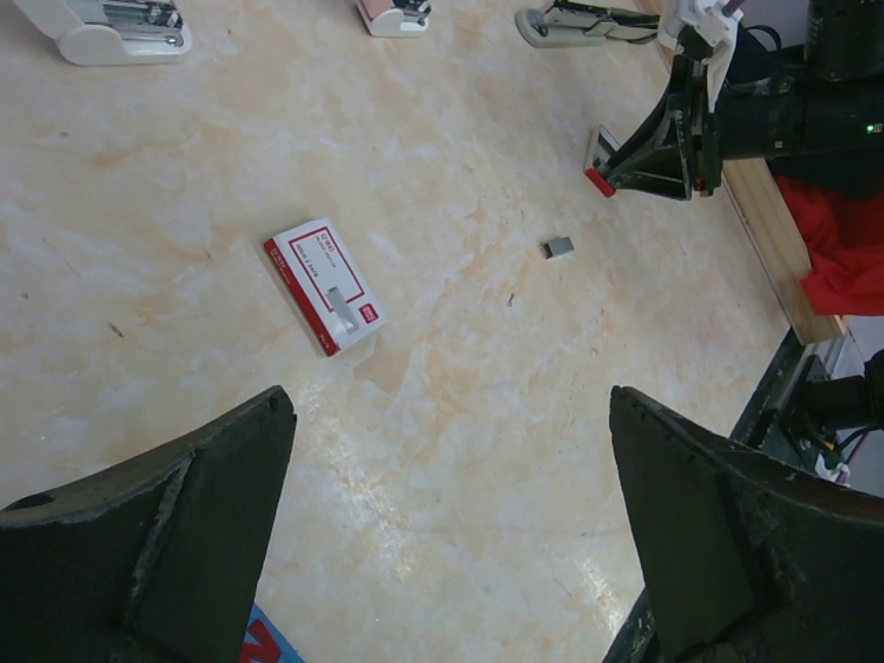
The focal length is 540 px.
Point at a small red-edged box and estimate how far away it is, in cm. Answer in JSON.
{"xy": [314, 263], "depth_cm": 28.4}
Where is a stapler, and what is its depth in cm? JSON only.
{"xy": [93, 31], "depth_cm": 23.7}
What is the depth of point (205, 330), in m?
0.253
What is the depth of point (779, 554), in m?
0.071
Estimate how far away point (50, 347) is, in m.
0.213
